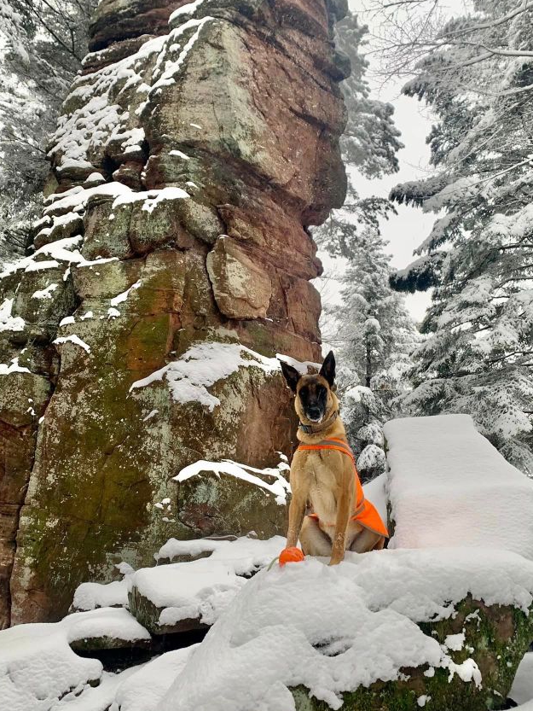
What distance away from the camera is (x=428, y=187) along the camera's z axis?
12708mm

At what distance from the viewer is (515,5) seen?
7143 millimetres

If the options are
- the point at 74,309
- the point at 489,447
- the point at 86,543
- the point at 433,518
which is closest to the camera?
the point at 433,518

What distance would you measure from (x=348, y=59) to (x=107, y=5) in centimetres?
587

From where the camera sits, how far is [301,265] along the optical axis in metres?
9.77

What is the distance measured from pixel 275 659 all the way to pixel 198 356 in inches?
217

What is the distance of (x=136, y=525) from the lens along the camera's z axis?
20.8 feet

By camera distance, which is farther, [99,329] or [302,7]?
[302,7]

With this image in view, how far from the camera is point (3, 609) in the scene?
6443 mm

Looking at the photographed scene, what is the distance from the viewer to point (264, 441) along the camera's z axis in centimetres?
757

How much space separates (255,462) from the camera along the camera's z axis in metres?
7.32

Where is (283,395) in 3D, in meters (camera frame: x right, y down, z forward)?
(0.29, 0.68, 8.03)

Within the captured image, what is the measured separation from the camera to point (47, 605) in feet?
20.1

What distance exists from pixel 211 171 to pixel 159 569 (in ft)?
21.8

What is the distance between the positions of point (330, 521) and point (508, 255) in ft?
34.6

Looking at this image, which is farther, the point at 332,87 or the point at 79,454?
the point at 332,87

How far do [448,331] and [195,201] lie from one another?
6767 mm

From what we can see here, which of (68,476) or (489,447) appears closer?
(489,447)

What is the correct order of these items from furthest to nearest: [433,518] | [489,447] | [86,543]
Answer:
[86,543] > [489,447] > [433,518]

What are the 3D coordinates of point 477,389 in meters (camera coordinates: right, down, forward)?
(4.71, 0.75, 10.43)

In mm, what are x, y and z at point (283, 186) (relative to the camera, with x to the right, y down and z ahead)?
(344, -3440, 9416)

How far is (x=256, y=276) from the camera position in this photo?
333 inches

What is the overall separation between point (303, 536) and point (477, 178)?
11.2 m
